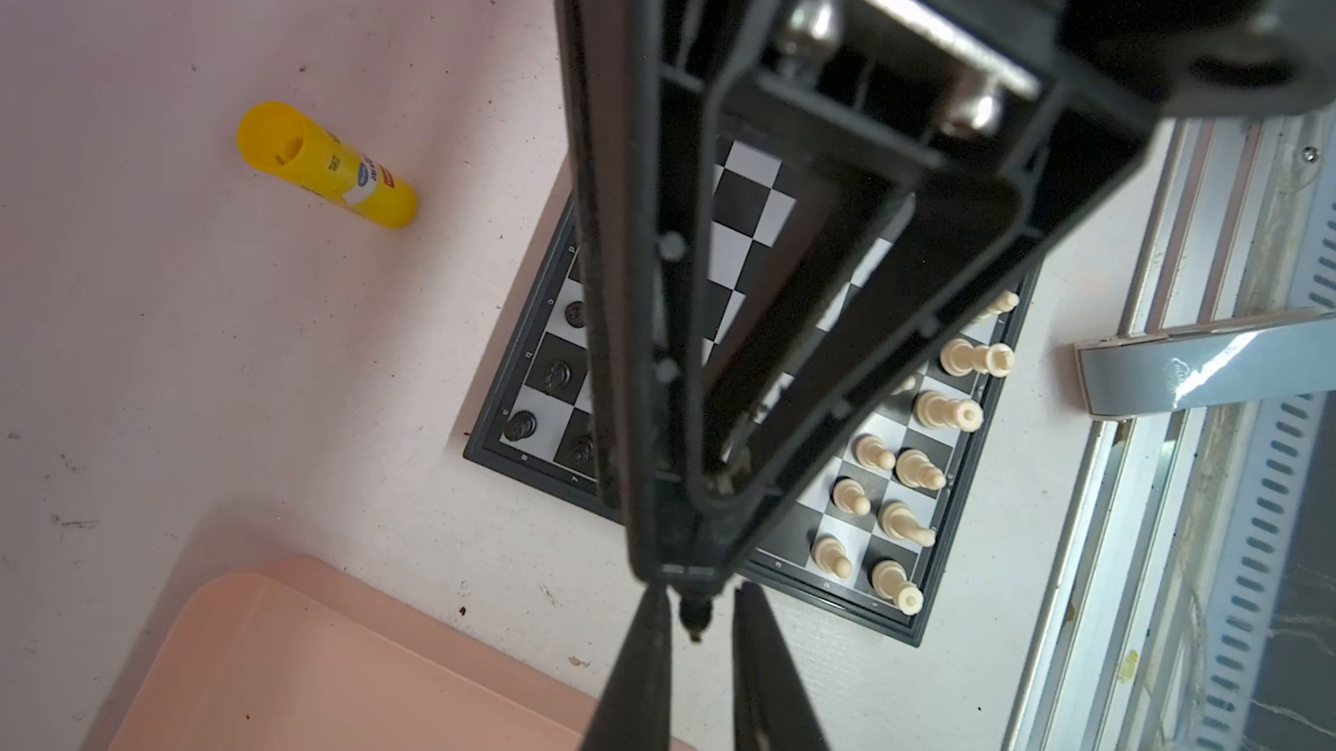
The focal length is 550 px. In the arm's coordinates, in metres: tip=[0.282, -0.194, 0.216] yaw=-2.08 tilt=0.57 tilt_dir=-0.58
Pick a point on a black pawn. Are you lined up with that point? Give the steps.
Black pawn: pixel (524, 423)
Spot straight below the gripper: (672, 451)
Offset right in the picture: about -0.073 m
Offset up in the picture: about 0.016 m
Picture right, in the arm's axes = (cos(yaw), sin(yaw)) = (cos(-2.08), sin(-2.08)) = (-0.487, -0.873)
Picture up, in the arm's axes = (-sin(yaw), cos(yaw)) = (0.873, -0.487)
Move = offset right * picture right + offset up * picture up = -0.073 * (-0.487, -0.873) + 0.016 * (0.873, -0.487) = (0.050, 0.056) m
Goal = tip + move = (0.282, -0.194) + (0.050, 0.056) = (0.332, -0.138) m
Length of the move = sqrt(0.050^2 + 0.056^2) = 0.075 m
Lined up (within 0.02 m)? 0.075 >= 0.02, so no
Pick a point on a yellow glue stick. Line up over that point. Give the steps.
Yellow glue stick: pixel (282, 142)
Spot straight below the gripper: (672, 451)
Offset right in the picture: about -0.147 m
Offset up in the picture: about 0.120 m
Picture right, in the arm's axes = (cos(yaw), sin(yaw)) = (cos(-2.08), sin(-2.08)) = (-0.487, -0.873)
Picture up, in the arm's axes = (-sin(yaw), cos(yaw)) = (0.873, -0.487)
Move = offset right * picture right + offset up * picture up = -0.147 * (-0.487, -0.873) + 0.120 * (0.873, -0.487) = (0.176, 0.070) m
Goal = tip + move = (0.282, -0.194) + (0.176, 0.070) = (0.458, -0.124) m
Length of the move = sqrt(0.176^2 + 0.070^2) = 0.189 m
Lined up already (within 0.02 m)? 0.189 >= 0.02, so no
